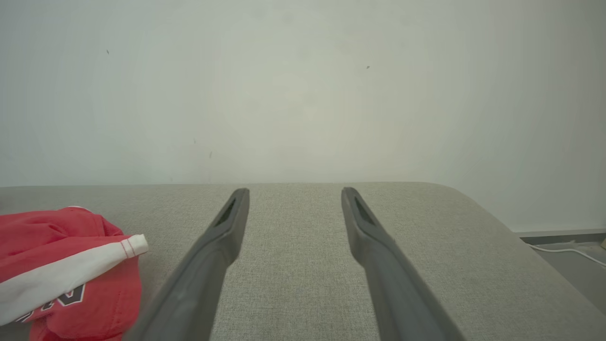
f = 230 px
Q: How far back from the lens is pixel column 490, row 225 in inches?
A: Approximately 13.3 in
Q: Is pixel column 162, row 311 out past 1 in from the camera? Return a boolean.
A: True
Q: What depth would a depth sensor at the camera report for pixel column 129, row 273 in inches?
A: Approximately 7.8 in
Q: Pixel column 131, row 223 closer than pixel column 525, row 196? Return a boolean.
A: True
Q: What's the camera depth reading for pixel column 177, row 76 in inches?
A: Approximately 19.5 in
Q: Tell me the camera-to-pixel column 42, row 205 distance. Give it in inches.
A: Approximately 14.1 in
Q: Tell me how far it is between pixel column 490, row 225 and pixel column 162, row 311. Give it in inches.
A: Approximately 16.8 in
